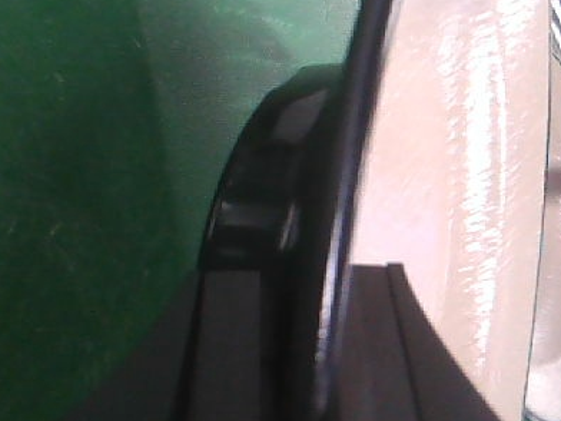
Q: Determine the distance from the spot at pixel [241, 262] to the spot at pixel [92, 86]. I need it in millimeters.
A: 142 mm
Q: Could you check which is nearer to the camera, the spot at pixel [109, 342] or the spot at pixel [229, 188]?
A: the spot at pixel [229, 188]
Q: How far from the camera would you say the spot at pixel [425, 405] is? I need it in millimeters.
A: 80 mm
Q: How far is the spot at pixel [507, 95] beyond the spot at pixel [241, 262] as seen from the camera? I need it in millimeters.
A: 127 mm
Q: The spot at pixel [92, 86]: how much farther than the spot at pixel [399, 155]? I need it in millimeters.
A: 35 mm
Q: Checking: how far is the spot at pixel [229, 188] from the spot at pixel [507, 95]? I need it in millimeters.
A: 139 mm
